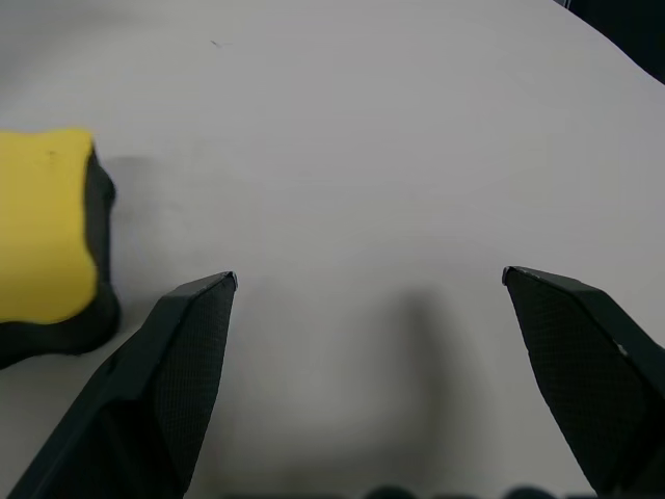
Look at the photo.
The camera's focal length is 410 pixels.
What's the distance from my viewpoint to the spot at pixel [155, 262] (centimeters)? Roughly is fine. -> around 12 centimeters
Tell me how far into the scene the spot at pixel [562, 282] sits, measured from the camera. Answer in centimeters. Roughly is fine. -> around 8 centimeters
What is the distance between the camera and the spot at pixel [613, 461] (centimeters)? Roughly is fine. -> around 7 centimeters
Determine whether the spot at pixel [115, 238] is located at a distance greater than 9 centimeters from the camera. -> yep
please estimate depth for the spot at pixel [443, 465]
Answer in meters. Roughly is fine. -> around 0.10 meters
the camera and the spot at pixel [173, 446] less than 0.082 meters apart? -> yep
